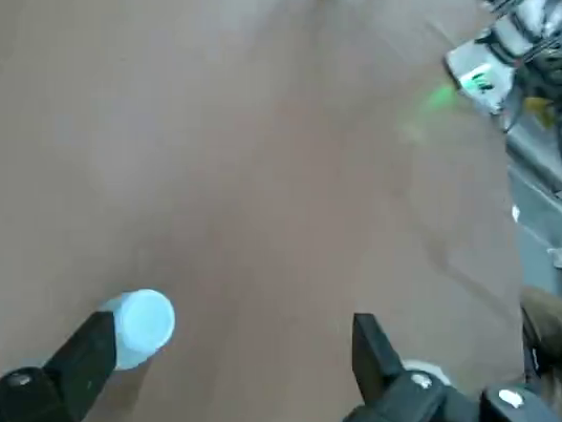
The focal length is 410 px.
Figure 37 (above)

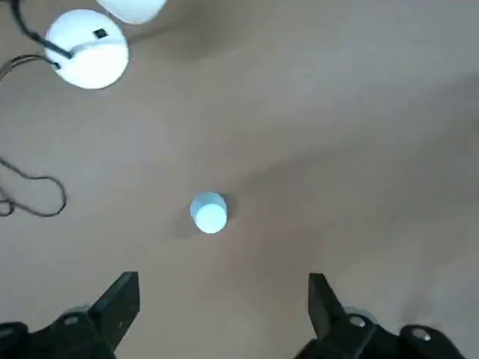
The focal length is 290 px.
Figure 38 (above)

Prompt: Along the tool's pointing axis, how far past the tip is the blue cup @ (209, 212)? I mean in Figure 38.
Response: 375 mm from the fingertips.

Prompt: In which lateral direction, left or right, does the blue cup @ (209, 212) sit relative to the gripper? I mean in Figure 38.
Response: The answer is left.

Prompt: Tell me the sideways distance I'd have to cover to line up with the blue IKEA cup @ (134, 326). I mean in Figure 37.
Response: For the blue IKEA cup @ (134, 326): 108 mm to the left.

